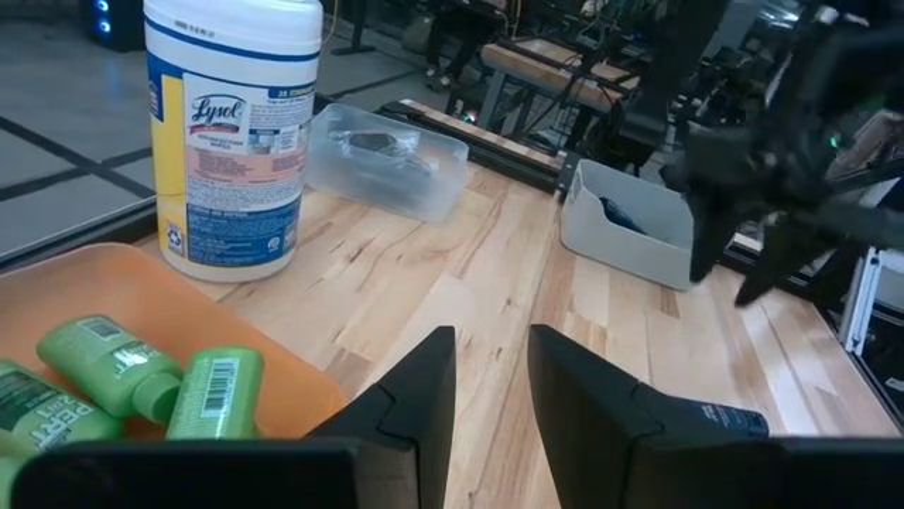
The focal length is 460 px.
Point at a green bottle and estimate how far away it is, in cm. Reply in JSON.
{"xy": [215, 410], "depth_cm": 21.7}
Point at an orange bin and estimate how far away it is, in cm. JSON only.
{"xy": [105, 277], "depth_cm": 27.8}
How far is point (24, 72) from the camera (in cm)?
246.7
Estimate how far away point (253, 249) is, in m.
0.357
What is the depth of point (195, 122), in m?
0.288
